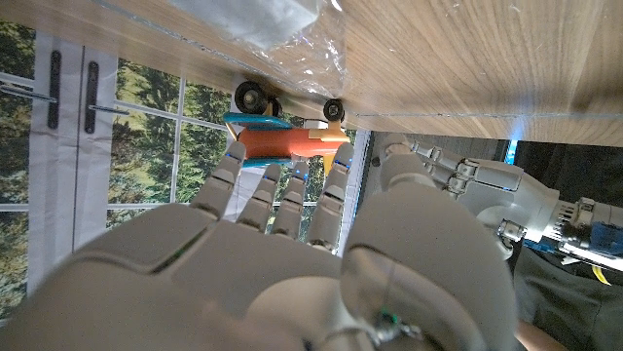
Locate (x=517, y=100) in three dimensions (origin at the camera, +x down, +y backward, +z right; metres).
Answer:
(-0.098, -0.279, 0.261)

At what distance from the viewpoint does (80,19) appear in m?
0.285

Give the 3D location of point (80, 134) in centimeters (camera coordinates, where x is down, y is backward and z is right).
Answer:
(-8.7, -41.3, -45.0)

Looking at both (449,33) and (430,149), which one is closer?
(449,33)

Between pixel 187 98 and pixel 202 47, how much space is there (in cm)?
27.3

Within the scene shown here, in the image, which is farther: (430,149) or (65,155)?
(65,155)

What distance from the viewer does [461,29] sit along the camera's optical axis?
6.61 inches

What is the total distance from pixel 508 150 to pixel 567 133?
4.325 ft

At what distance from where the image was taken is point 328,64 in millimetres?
273

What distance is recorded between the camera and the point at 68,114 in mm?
400

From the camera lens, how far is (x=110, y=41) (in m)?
0.344

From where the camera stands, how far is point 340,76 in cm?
30.9

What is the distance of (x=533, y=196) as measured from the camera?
0.261 meters

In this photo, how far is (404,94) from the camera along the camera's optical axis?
333mm

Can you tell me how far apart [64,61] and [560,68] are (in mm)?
705

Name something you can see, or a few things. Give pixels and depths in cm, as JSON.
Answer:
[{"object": "crinkled wrap", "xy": [274, 24], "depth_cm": 10.5}, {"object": "plane", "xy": [287, 137], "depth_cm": 45.6}]

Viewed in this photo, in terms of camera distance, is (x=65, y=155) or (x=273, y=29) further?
(x=65, y=155)

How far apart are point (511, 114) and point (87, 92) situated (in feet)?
2.445
